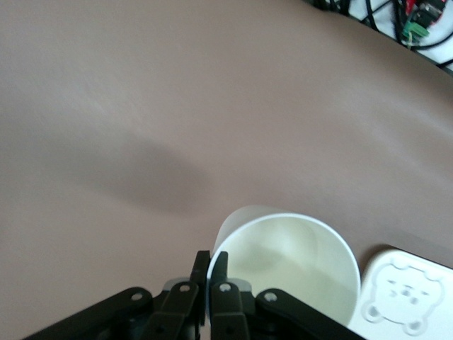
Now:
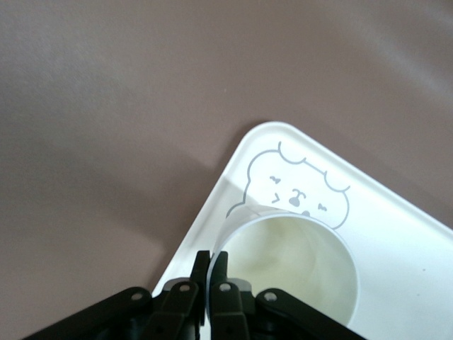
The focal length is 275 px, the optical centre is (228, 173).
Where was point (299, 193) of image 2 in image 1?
[408, 287]
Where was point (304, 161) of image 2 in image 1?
[409, 266]
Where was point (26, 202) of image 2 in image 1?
hidden
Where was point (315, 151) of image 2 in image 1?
[416, 259]
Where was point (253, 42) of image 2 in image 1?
[366, 197]
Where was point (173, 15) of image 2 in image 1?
[314, 192]
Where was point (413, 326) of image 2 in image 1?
out of view
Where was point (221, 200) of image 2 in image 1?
[359, 302]
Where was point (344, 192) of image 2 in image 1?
[439, 281]
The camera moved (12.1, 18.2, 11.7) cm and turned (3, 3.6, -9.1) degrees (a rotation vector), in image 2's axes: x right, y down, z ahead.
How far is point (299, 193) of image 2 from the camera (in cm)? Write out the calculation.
In image 1: (408, 287)
Lens distortion: small
With the camera's turn undone = (408, 287) rotated by (-3, -3.6, 9.1) degrees = (368, 325)
Shift in y = 325 - 193 = 132 px
Pixels from centre = 325 - 173 = 152 px
Depth = (focal length * move down - pixels from centre * move ahead) / shift = (275 * 18.2 - 152 * 11.7) / 132 = (5005 - 1778.4) / 132 = 3226.6 / 132 = 24.4 cm
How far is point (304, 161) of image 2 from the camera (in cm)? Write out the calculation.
In image 1: (409, 266)
Lens distortion: small
With the camera's turn undone = (409, 266) rotated by (-3, -3.6, 9.1) degrees = (371, 304)
Shift in y = 304 - 161 = 143 px
Pixels from centre = 304 - 173 = 131 px
Depth = (focal length * move down - pixels from centre * move ahead) / shift = (275 * 18.2 - 131 * 11.7) / 143 = (5005 - 1532.7) / 143 = 3472.3 / 143 = 24.3 cm
